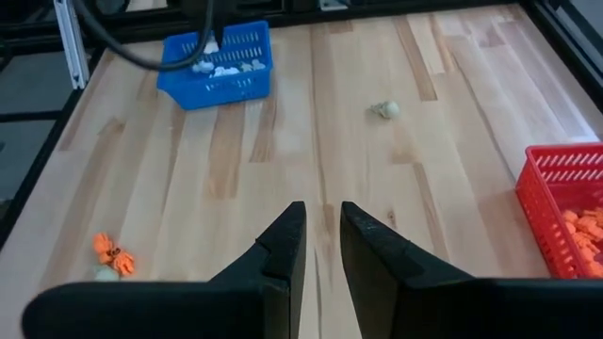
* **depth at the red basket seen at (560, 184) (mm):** 323
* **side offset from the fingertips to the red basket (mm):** 266 to the right
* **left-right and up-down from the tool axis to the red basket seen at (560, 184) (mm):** 266 to the right and 74 down
